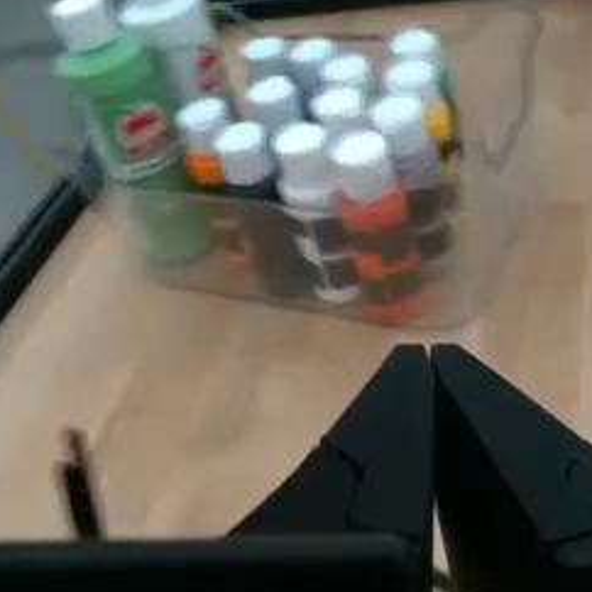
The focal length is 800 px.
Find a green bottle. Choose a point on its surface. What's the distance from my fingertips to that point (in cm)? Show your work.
Where the fingertips would meet: pixel (422, 372), depth ~ 11.0 cm
Green bottle: pixel (106, 67), depth ~ 41.0 cm
Forward = object depth - fingertip depth = 41.0 - 11.0 = 30.0 cm
Right of the fingertips ~ -13.6 cm
Down from the fingertips ~ -10.5 cm
Total distance = sqrt(forward**2 + right**2 + down**2) = sqrt(30.0**2 + (-13.6)**2 + (-10.5)**2) = 34.6 cm
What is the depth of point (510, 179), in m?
0.469
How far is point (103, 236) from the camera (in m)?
0.538
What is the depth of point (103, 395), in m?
0.424
